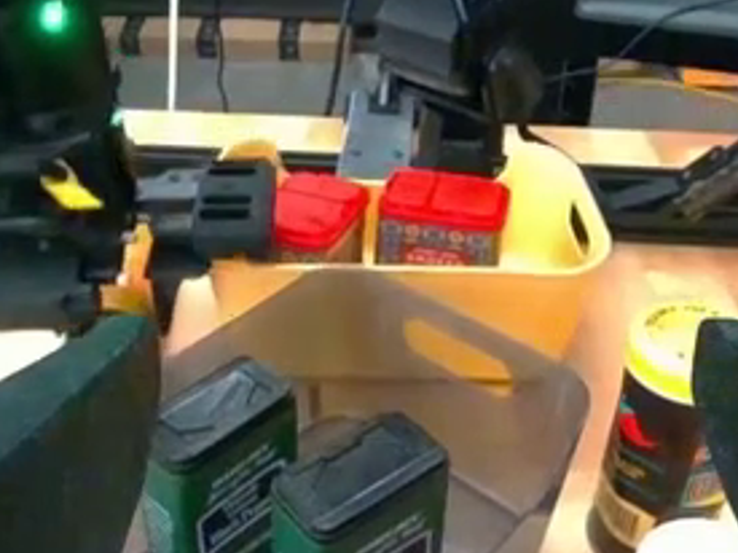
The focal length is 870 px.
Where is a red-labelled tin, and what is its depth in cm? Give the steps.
Pixel: (441, 208)
Opposite edges: (378, 215), (502, 222)
Size in pixels = sqrt((502 - 378)^2 + (222 - 215)^2) = 124 px
True size: about 6.3 cm
Distance = focal length * true size / size in pixels = 870 * 6.3 / 124 = 44.2 cm
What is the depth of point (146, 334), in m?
0.10
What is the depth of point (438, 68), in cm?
51.6
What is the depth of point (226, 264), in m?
0.40
